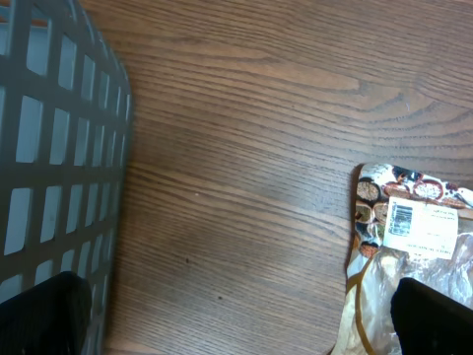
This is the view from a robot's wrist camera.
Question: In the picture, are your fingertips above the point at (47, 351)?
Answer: yes

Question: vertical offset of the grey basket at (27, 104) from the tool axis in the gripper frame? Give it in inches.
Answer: 1.7 inches up

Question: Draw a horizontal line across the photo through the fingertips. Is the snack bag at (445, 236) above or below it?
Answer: above

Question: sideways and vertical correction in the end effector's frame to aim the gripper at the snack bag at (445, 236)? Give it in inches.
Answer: 6.3 inches to the right; 2.9 inches down

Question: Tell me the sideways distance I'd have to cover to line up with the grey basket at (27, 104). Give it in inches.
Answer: 3.4 inches to the left

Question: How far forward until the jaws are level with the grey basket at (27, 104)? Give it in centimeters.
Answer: approx. 6.1 centimeters

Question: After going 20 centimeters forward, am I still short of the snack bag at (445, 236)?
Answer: no

